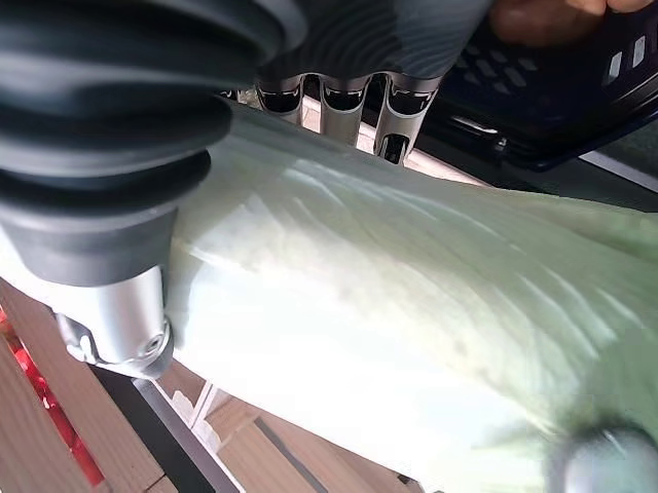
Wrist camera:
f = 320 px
<question>What is the depth separation between pixel [68, 41] and pixel [221, 258], the farther of the two?</question>
<answer>Roughly 47 millimetres farther from the camera.</answer>
<question>What is the depth separation between pixel [123, 285] and pixel [175, 327], the farther of the two?</question>
<answer>Roughly 31 millimetres farther from the camera.</answer>
<question>What is the depth separation between pixel [346, 380] and pixel [413, 102], the farther of the two?</question>
<answer>Roughly 24 millimetres farther from the camera.</answer>
